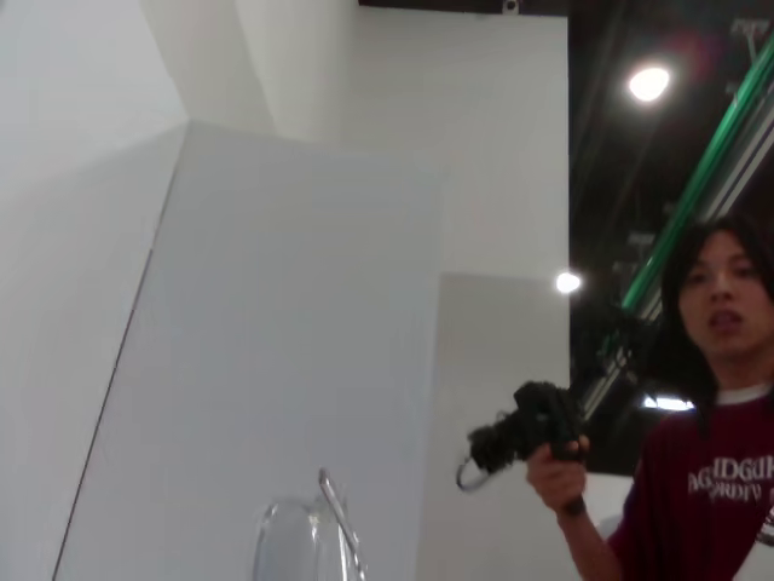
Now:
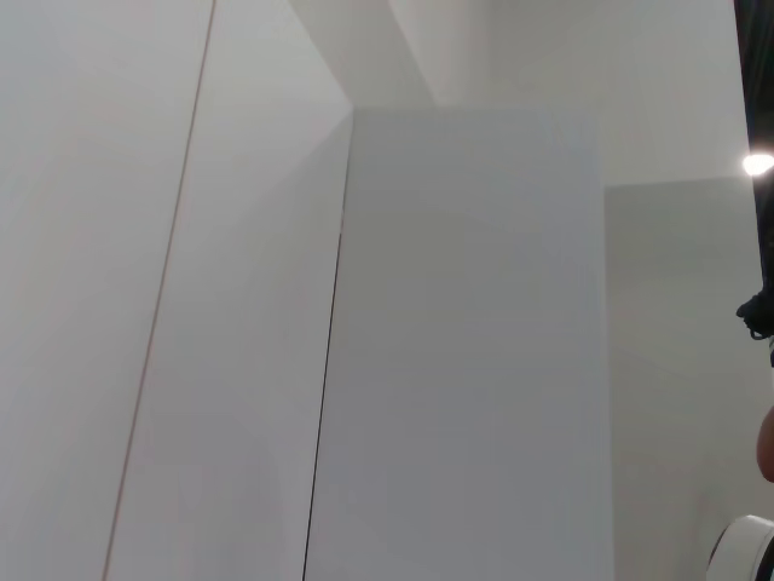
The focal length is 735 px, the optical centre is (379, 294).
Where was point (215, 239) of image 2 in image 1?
out of view
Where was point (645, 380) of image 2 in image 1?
[453, 466]
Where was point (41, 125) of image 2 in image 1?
out of view
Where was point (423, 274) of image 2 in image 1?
[241, 309]
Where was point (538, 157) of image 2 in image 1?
[380, 206]
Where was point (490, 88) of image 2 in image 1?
[336, 158]
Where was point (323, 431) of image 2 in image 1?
[88, 480]
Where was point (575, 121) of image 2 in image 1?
[420, 177]
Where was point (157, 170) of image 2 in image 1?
out of view
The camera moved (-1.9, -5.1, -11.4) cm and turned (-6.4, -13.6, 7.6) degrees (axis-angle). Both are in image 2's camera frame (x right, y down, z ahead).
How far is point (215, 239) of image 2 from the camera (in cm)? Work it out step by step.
In image 1: out of view, so can't triangulate
Depth ~ 81.1 cm
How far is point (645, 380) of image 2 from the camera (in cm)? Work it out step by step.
In image 1: (453, 466)
Lens distortion: small
With the camera's turn undone = (453, 466) rotated by (6.4, 13.6, -7.6) degrees = (651, 365)
Parallax in y = 365 - 380 = -15 px
Pixels from centre = 365 - 294 = 71 px
Depth = (focal length * move down - pixels from centre * move ahead) / parallax = (735 * (-5.1) - 71 * (-11.4)) / (-15) = (-3748.5 - (-809.4)) / (-15) = -2939.1 / (-15) = 195.9 cm
